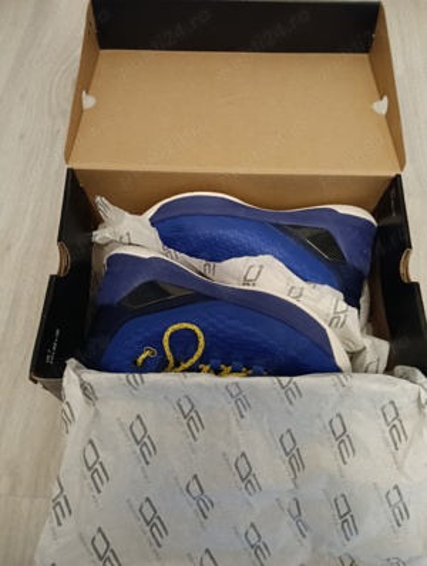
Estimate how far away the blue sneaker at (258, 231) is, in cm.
49.9
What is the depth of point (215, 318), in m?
0.409
